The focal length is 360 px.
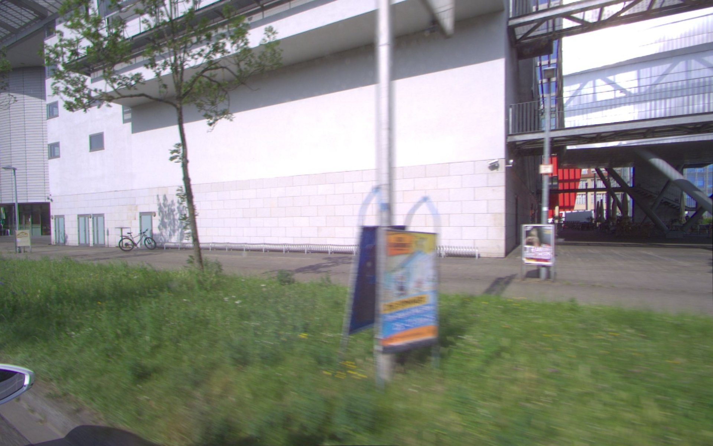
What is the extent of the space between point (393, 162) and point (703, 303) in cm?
643

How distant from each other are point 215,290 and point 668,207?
145 feet

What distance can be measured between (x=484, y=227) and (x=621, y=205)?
28724 mm

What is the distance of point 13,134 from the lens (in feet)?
118

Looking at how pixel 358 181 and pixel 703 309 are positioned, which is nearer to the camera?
pixel 703 309

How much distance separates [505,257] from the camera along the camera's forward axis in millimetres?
12940

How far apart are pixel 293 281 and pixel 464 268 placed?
5256mm

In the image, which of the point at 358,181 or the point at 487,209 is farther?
the point at 358,181

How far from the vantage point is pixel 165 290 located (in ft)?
18.5

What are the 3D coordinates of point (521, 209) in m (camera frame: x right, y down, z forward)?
(8.87, -1.06, 19.64)

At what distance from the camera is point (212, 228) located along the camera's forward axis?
19.8m

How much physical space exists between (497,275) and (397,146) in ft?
23.2

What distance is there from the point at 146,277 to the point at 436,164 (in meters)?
10.3

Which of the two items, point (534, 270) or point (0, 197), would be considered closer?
point (534, 270)

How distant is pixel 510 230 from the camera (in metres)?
14.5

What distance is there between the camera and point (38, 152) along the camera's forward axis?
35560 millimetres

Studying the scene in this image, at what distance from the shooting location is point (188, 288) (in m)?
6.53

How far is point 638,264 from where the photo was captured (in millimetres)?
10840

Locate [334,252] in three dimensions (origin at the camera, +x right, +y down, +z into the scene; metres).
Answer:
(-0.98, 0.96, 15.61)

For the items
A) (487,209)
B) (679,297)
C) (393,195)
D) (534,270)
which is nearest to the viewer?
(393,195)

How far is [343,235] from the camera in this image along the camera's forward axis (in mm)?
15963

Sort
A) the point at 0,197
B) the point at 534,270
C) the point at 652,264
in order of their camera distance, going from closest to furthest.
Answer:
1. the point at 534,270
2. the point at 652,264
3. the point at 0,197

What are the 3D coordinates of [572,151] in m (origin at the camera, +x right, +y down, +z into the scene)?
(9.45, -3.28, 15.96)
